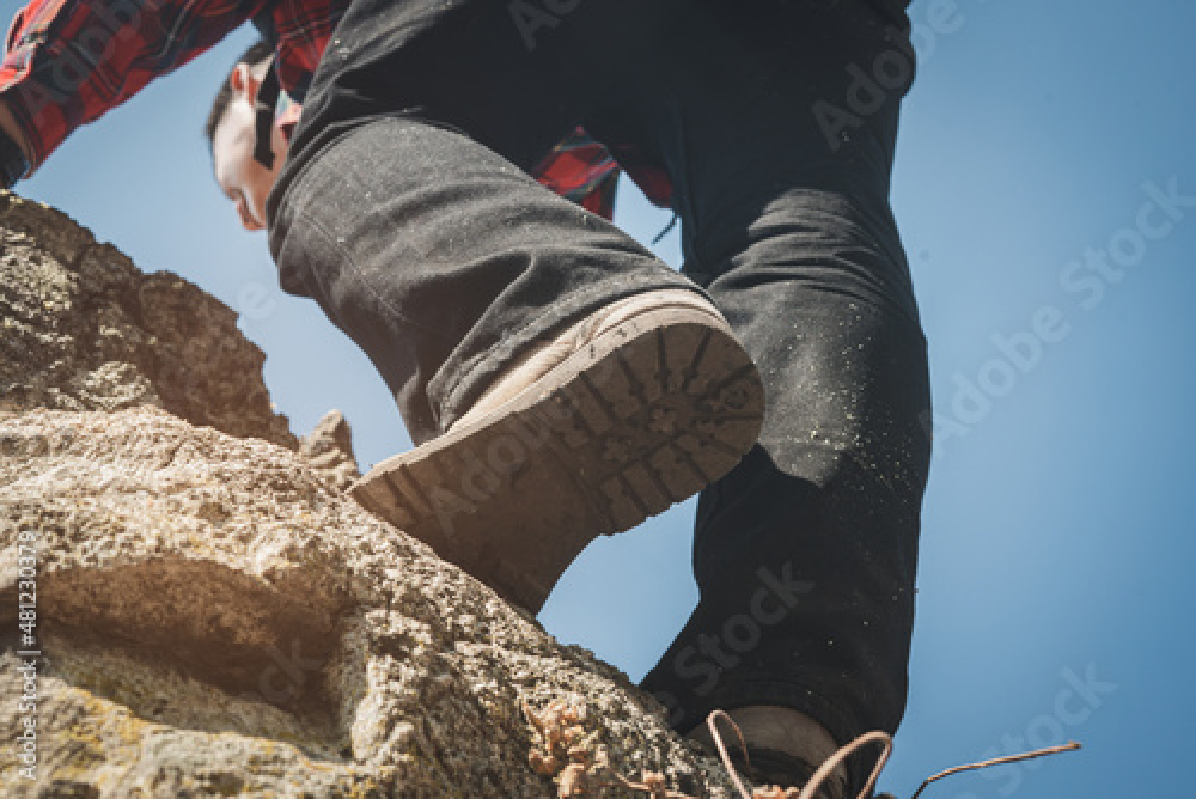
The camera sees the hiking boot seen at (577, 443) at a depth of 34.1 inches.
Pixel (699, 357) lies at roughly 33.4 inches from the camera.
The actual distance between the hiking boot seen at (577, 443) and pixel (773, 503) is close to 4.8 inches.
